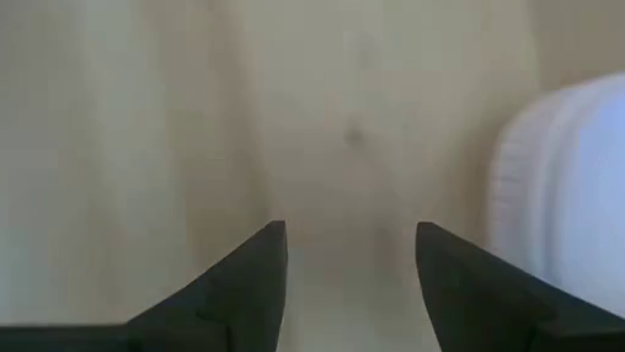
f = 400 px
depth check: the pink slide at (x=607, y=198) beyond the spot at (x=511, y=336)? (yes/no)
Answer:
Yes.
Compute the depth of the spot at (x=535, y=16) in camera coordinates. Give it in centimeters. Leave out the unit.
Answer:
13
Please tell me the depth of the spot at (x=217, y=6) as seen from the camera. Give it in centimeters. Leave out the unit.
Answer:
13
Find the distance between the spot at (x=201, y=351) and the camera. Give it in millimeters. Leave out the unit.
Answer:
46
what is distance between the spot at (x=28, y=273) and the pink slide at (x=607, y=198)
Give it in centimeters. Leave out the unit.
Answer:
18
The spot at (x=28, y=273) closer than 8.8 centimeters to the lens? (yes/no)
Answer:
No.
